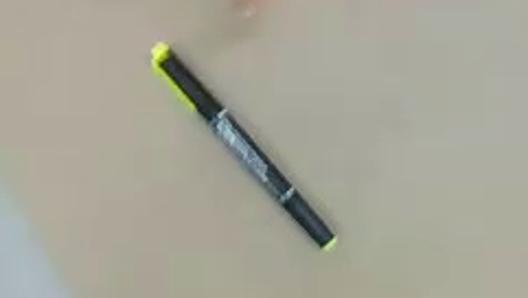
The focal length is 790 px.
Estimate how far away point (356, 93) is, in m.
0.398
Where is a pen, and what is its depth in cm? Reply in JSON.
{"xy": [169, 66], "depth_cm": 39.0}
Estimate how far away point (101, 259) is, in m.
0.407
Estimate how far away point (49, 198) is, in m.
0.406
